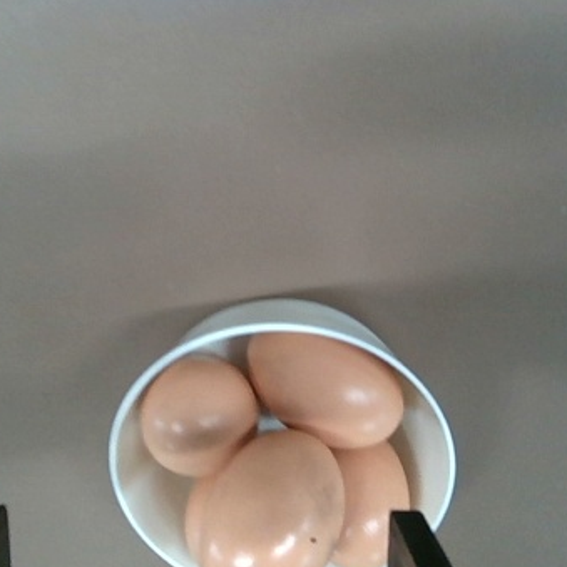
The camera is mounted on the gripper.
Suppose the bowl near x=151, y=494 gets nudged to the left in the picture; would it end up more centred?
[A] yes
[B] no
[B] no

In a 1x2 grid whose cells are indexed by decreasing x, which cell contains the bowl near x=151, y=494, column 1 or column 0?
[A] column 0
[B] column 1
[B] column 1

